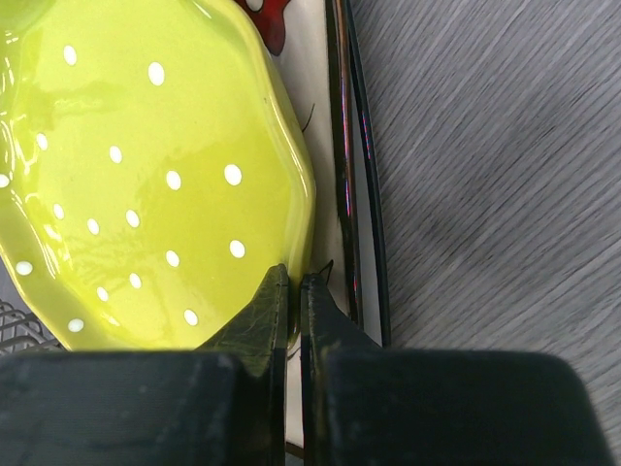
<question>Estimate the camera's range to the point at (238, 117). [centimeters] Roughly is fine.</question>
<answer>Around 15 centimeters.</answer>
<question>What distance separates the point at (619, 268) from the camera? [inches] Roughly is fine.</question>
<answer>Around 5 inches.</answer>
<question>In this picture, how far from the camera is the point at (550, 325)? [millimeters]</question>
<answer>Around 140 millimeters.</answer>
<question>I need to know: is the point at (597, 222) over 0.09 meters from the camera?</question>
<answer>Yes.</answer>
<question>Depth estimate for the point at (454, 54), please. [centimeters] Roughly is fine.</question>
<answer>Around 14 centimeters.</answer>
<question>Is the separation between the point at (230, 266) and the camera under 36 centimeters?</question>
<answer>Yes.</answer>
